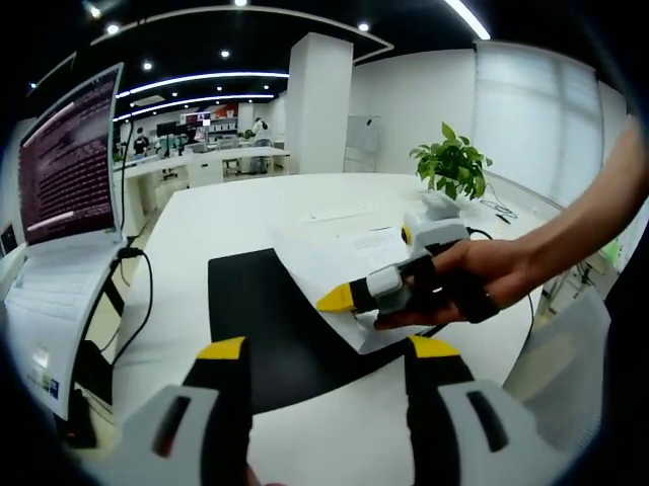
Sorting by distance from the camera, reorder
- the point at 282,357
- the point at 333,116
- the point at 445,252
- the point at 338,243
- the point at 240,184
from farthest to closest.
the point at 333,116, the point at 240,184, the point at 338,243, the point at 282,357, the point at 445,252

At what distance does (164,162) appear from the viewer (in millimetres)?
1996

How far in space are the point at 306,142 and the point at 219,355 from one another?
299.7 centimetres

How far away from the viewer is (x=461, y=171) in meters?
0.722

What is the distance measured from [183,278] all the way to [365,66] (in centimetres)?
438.4

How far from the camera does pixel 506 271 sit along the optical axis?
14.4 cm

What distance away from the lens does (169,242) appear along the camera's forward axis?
443mm

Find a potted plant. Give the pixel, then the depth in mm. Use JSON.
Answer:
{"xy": [450, 167], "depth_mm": 789}

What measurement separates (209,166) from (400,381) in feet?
7.820

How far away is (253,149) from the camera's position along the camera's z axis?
2665mm

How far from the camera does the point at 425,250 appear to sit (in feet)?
0.641

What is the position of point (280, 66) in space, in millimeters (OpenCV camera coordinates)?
(-1176, -4471, 3927)

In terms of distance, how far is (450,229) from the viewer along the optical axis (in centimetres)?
19.8

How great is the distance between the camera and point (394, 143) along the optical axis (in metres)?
2.909

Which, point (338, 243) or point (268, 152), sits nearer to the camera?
point (338, 243)

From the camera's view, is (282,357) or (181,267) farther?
(181,267)

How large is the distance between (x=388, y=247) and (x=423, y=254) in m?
0.289

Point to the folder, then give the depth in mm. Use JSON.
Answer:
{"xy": [242, 305], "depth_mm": 305}

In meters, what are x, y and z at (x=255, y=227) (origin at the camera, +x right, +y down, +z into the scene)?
(-0.191, -0.042, 0.544)
